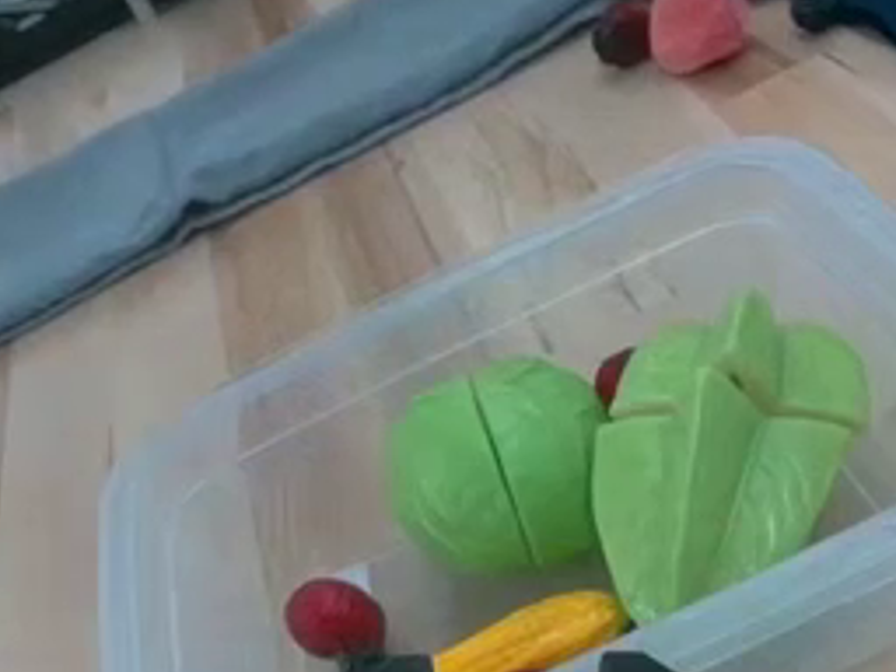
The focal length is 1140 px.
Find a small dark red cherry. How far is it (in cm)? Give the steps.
Position in the image: (330, 614)
Endpoints: (285, 621), (383, 621)
Span in pixels = 383 − 285 = 98 px
True span ≈ 2.2 cm
Depth = focal length × true span / span in pixels = 1140 × 2.2 / 98 = 25.6 cm
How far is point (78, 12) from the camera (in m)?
0.659
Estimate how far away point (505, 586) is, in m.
0.257
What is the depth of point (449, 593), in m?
0.263
